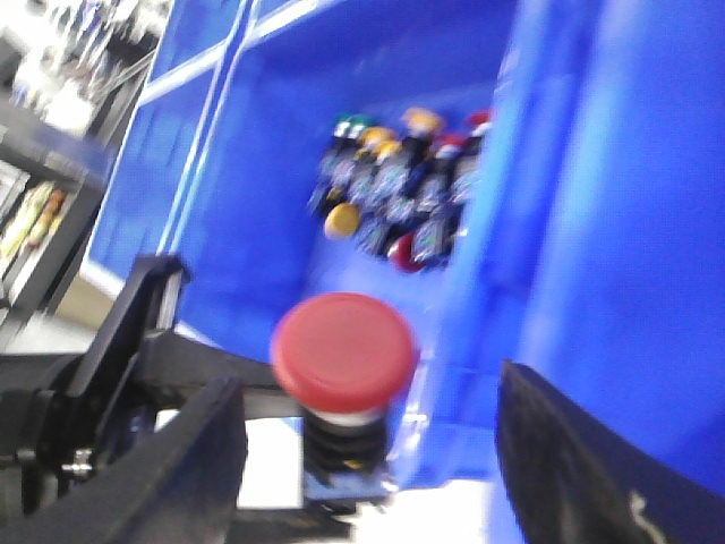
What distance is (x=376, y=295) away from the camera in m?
0.561

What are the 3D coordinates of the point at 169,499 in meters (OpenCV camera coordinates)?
(-0.026, 0.033, 0.077)

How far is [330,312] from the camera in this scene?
0.520ft

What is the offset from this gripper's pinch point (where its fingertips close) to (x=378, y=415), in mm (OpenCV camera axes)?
(2, 10, 35)

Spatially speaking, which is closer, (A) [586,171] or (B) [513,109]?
(A) [586,171]

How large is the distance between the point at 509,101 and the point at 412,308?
10.96 inches

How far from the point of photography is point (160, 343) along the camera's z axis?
0.200 metres

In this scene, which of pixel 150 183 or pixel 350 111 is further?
pixel 150 183

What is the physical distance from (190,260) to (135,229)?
40.1 centimetres

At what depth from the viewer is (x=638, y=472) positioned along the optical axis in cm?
7.5

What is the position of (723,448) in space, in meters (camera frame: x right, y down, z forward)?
(0.180, 0.093, 0.278)

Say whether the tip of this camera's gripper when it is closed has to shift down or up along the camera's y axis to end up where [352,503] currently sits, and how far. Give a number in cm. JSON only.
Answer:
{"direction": "down", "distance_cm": 4.7}

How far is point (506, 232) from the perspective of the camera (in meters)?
0.261

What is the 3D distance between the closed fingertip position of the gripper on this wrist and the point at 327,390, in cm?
2.7

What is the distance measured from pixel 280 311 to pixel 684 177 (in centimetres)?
48.7

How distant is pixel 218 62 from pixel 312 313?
575 mm

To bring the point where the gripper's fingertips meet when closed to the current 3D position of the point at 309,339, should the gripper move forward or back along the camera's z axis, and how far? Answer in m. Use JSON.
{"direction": "forward", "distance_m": 0.035}

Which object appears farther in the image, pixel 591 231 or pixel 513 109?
pixel 513 109

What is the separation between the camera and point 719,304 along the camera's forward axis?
27.1 centimetres

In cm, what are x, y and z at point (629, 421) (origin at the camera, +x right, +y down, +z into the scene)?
(11.2, 6.7, 23.2)

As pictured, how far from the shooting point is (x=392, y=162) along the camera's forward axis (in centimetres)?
51.4

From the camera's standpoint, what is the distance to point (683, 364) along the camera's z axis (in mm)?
255

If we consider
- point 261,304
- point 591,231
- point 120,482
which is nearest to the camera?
point 120,482

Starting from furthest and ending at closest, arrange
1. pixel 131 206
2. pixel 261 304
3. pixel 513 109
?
pixel 131 206
pixel 261 304
pixel 513 109

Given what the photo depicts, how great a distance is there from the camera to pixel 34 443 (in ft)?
0.541
